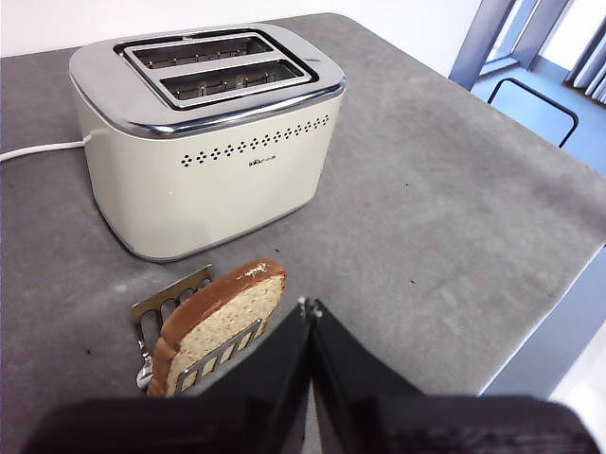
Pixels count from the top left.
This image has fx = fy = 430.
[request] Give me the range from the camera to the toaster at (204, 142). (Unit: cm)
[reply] 35.9 cm
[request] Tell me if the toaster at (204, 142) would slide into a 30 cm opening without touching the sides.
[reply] yes
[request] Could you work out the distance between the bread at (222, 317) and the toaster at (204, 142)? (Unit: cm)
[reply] 15.1 cm
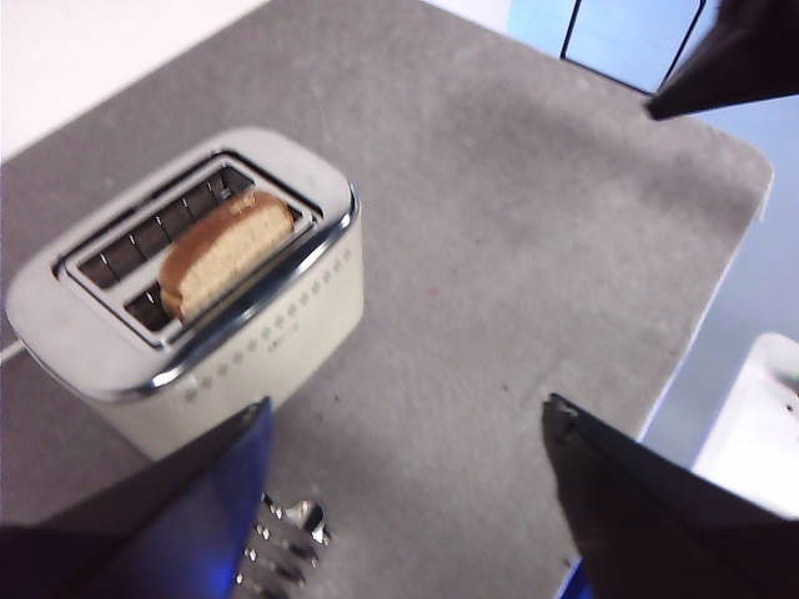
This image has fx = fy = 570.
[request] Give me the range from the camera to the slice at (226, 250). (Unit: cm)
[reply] 39.8 cm
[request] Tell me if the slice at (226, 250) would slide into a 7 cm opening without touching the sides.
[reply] yes
